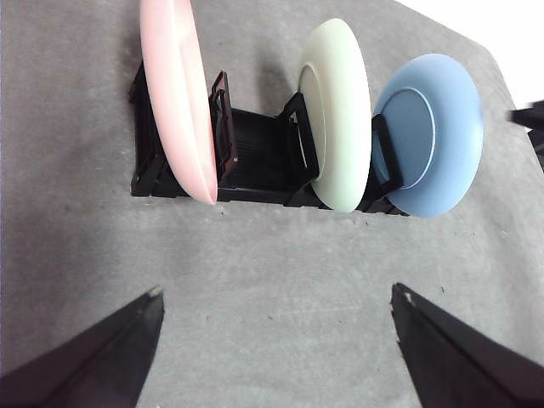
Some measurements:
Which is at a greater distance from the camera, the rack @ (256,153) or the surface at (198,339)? the rack @ (256,153)
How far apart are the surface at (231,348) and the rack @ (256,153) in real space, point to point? 223 mm
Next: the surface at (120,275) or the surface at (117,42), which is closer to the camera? the surface at (120,275)
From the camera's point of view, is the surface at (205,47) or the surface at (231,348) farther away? the surface at (205,47)
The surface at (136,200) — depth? 369 mm
